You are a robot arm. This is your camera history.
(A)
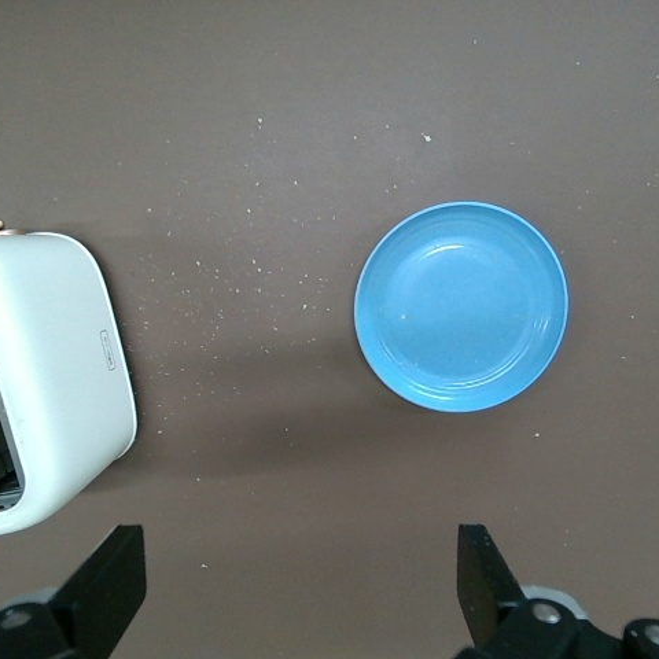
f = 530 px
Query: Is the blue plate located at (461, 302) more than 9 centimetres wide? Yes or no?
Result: yes
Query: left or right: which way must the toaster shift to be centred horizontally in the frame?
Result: right
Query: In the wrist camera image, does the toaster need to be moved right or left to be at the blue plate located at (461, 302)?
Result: right
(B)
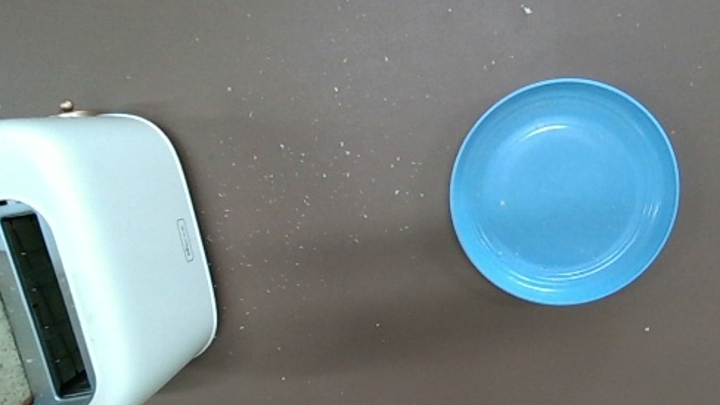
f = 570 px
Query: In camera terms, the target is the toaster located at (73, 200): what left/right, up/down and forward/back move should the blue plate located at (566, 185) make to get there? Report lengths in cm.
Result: left 35.0 / down 1.9 / back 14.5
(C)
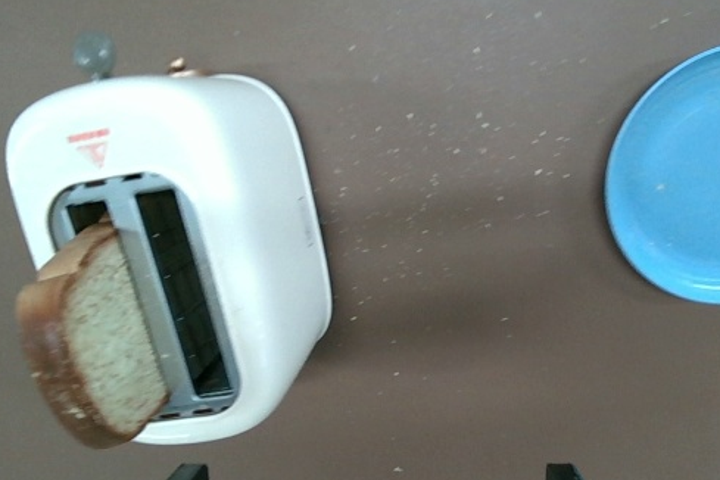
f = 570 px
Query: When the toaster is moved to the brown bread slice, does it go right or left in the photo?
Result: left
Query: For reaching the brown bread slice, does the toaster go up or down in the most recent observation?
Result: down
